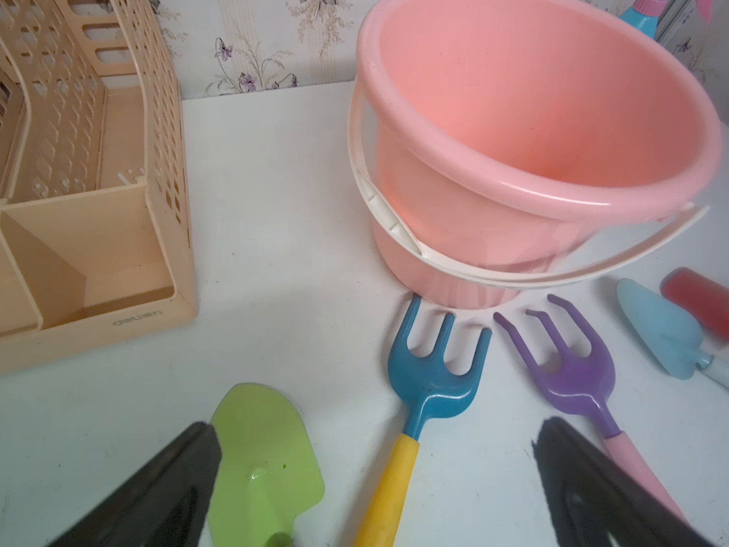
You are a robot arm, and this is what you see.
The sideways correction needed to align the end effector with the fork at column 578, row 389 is 16.0 cm to the right.
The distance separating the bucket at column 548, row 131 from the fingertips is 29.7 cm.
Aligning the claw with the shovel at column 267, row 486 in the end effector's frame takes 7.2 cm to the left and 14.0 cm down.
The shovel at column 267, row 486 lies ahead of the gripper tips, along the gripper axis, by 6.5 cm.
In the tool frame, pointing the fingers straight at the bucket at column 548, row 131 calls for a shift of 15.4 cm to the right and 3.9 cm up.
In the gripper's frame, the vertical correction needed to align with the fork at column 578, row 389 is 12.9 cm down.
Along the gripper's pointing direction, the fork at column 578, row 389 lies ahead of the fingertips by 12.8 cm.
